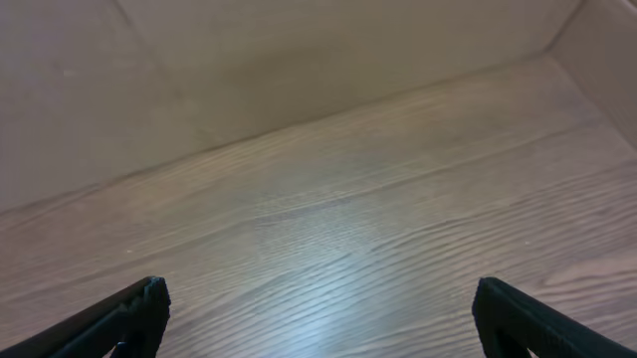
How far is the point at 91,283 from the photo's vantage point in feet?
1.651

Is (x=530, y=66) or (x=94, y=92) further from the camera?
(x=530, y=66)

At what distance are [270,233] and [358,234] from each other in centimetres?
13.9

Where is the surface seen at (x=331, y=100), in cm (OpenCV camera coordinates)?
(2.8, -13.4, 56.2)

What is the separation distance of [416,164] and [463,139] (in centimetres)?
9.5

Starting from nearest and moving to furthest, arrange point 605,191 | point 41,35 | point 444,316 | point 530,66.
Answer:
point 41,35, point 444,316, point 605,191, point 530,66

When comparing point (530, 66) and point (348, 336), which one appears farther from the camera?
point (530, 66)

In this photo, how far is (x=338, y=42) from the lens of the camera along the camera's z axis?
1.486 feet

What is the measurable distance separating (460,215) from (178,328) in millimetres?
451

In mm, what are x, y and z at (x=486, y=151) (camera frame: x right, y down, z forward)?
(284, -44, 535)

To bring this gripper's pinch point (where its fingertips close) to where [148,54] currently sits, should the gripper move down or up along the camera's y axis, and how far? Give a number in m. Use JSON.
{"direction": "up", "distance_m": 0.183}

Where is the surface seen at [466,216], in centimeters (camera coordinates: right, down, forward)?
(23.1, 5.9, 49.4)

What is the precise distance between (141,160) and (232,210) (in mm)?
184

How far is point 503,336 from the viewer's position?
81 millimetres

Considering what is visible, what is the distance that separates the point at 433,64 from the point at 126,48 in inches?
18.17

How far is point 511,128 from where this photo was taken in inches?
21.61

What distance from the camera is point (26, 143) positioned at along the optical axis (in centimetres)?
44.7

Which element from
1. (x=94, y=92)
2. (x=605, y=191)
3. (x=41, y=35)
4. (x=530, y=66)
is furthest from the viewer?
(x=530, y=66)

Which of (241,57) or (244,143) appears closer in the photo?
(241,57)

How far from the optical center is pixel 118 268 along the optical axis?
0.509m

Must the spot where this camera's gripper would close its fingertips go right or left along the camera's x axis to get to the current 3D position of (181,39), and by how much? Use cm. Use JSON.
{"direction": "left", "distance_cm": 15.8}

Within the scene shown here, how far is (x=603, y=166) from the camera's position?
0.506m

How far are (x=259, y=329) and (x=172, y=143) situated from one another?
1.071ft

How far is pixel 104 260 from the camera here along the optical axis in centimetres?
51.8

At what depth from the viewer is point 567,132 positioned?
21.12 inches

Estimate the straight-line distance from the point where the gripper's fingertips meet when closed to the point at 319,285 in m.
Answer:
0.395

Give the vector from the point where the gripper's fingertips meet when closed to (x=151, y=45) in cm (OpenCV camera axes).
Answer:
(-19.2, -19.0, 28.0)
